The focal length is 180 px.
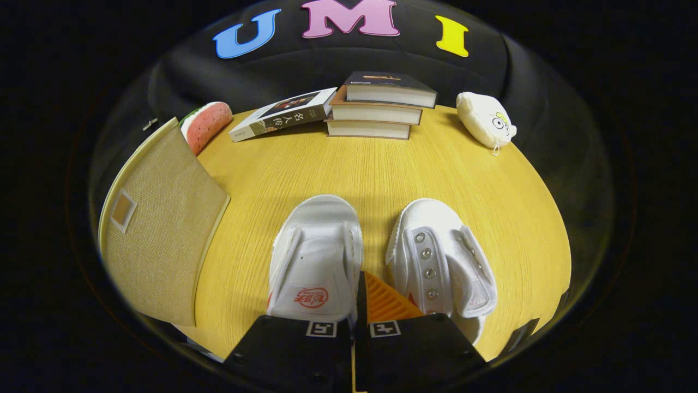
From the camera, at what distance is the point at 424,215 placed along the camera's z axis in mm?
165

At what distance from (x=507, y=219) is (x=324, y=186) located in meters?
0.293

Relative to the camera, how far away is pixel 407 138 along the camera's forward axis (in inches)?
12.90

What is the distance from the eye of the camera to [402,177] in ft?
0.860

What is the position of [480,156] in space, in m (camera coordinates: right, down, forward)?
(0.271, -0.116, 0.301)

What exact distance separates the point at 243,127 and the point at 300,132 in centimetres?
14.5

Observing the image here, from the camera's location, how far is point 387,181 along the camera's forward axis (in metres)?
0.257

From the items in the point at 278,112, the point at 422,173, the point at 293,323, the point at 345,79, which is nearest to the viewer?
the point at 293,323

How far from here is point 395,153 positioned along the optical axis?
301 mm

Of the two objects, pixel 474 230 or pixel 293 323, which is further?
pixel 474 230

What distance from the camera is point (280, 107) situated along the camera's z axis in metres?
0.357

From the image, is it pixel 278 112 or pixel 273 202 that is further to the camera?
pixel 278 112

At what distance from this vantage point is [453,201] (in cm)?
23.0

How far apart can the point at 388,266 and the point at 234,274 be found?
0.188m

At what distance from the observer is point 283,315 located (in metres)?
0.077

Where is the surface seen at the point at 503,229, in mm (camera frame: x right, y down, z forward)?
(219, 44, 193)

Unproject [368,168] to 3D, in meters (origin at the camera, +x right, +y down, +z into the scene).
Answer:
(0.023, -0.063, 0.276)

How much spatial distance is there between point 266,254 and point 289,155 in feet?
0.689

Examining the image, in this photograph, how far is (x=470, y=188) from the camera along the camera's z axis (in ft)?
0.801

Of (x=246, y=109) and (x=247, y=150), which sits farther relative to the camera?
(x=246, y=109)

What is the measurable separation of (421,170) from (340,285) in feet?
0.775

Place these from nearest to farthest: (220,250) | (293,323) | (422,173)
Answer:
(293,323)
(220,250)
(422,173)

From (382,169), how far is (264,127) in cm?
28.3
